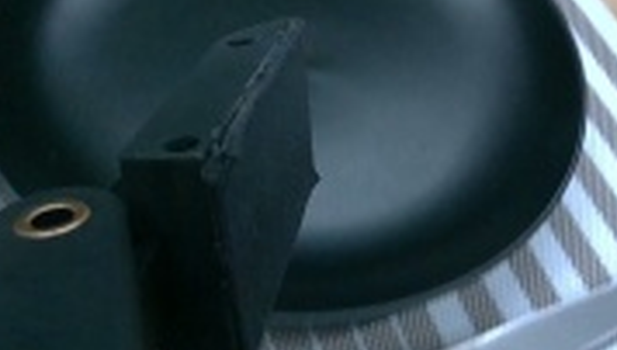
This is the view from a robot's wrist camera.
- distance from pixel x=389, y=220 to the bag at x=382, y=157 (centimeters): not in frame
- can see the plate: true
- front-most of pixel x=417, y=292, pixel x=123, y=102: pixel x=417, y=292
